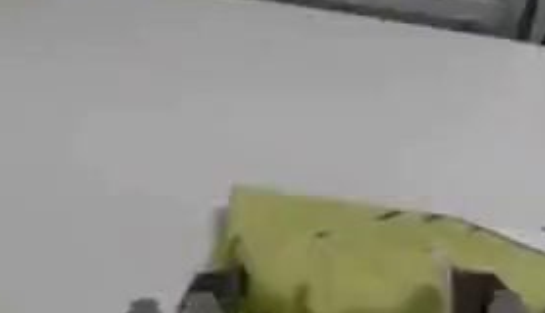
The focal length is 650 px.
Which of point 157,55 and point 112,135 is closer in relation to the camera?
point 112,135

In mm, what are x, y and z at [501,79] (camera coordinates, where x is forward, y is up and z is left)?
(503, 62, -183)

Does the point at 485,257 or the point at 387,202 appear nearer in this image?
the point at 485,257

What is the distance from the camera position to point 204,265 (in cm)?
25.9

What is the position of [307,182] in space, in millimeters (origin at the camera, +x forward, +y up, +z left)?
(324, -13, -18)

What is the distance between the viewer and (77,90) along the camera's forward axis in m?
0.393

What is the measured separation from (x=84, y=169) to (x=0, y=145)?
47mm

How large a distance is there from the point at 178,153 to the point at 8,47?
0.597 feet

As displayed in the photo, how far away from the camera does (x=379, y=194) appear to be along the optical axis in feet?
1.057

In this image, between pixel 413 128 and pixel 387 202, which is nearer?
pixel 387 202

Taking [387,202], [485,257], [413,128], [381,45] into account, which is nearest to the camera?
[485,257]

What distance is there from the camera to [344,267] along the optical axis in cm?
25.5

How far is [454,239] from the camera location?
0.918 ft

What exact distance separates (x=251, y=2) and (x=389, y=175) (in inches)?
12.85

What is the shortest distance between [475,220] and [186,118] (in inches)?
6.74

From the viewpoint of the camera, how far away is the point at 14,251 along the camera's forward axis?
0.254 meters

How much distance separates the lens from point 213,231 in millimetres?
280

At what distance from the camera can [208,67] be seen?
1.485 feet

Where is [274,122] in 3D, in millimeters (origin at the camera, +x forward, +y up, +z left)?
(385, 21, -2)

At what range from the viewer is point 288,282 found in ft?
0.805

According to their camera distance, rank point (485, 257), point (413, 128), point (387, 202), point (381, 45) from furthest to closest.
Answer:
point (381, 45) > point (413, 128) > point (387, 202) > point (485, 257)

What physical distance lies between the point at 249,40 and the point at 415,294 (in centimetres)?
32.1

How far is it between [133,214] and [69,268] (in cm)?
4.3
